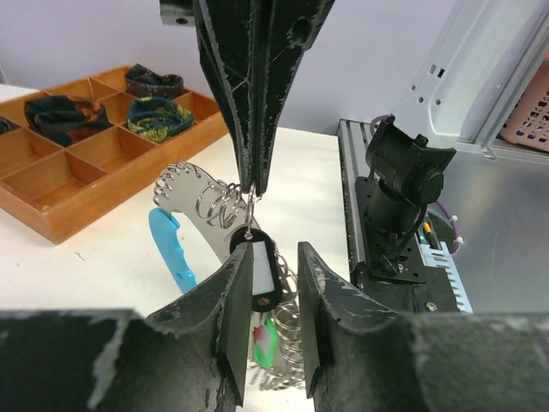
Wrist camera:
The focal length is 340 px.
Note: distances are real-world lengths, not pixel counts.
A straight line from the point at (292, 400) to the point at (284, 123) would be 548 mm long.
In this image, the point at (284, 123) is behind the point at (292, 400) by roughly 427 mm.
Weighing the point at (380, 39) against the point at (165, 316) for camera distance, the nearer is the point at (165, 316).
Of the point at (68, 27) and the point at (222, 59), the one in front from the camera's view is the point at (222, 59).
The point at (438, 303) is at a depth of 375 mm.
